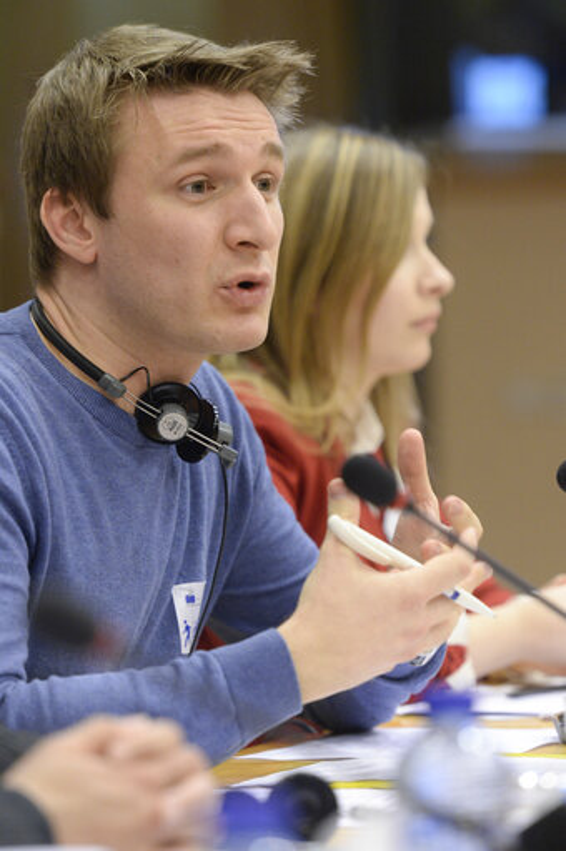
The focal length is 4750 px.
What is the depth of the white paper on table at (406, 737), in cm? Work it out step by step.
Edge pixels: (245, 755), (555, 744)
Physical size across the line of sight ≈ 22.6 cm
Size in the image = √((555 - 245)² + (755 - 744)²) = 310 px
Depth = focal length × physical size / size in the image = 4750 × 22.6 / 310 = 346.3 cm
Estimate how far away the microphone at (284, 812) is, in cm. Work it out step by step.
Edge pixels: (217, 824), (338, 805)
Physical size across the line of sight ≈ 8.2 cm
Size in the image = √((338 - 217)² + (824 - 805)²) = 122 px
Depth = focal length × physical size / size in the image = 4750 × 8.2 / 122 = 319.3 cm
